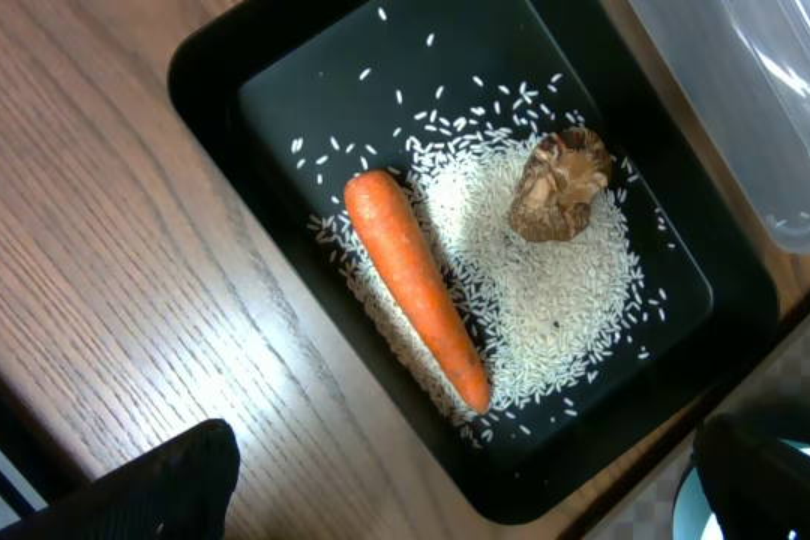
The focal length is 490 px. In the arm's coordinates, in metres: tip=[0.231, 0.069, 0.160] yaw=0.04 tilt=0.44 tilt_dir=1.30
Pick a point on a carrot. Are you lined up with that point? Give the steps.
Carrot: pixel (380, 209)
Spot straight below the gripper: (423, 327)
Gap right in the image ≈ -0.022 m
Gap up in the image ≈ 0.057 m
Image right, in the arm's axes = (cos(yaw), sin(yaw)) = (cos(0.04), sin(0.04)) = (0.999, 0.040)
Image up, in the arm's axes = (-sin(yaw), cos(yaw)) = (-0.040, 0.999)
Move = gap right × image right + gap up × image up = -0.022 × (0.999, 0.040) + 0.057 × (-0.040, 0.999) = (-0.024, 0.056) m
Target = tip + move = (0.231, 0.069) + (-0.024, 0.056) = (0.207, 0.125) m
Distance to move = √((-0.024)² + 0.056²) = 0.061 m
Lined up (within 0.02 m)? 0.061 ≥ 0.02, so no
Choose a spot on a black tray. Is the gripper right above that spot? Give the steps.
Black tray: pixel (266, 89)
Spot straight below the gripper: (423, 327)
Gap right in the image ≈ -0.079 m
Gap up in the image ≈ 0.118 m
Image right, in the arm's axes = (cos(yaw), sin(yaw)) = (cos(0.04), sin(0.04)) = (0.999, 0.040)
Image up, in the arm's axes = (-sin(yaw), cos(yaw)) = (-0.040, 0.999)
Move = gap right × image right + gap up × image up = -0.079 × (0.999, 0.040) + 0.118 × (-0.040, 0.999) = (-0.084, 0.115) m
Target = tip + move = (0.231, 0.069) + (-0.084, 0.115) = (0.147, 0.184) m
Distance to move = √((-0.084)² + 0.115²) = 0.142 m
Lined up (within 0.02 m)? 0.142 ≥ 0.02, so no
